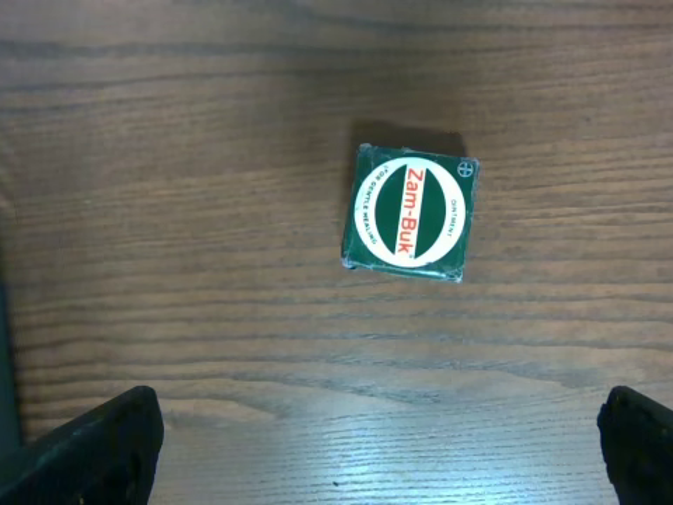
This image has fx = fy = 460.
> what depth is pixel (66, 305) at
28.0 centimetres
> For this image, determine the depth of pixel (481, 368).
24.6 centimetres
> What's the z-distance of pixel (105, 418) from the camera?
8.6 centimetres
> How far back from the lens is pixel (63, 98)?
28.4 centimetres
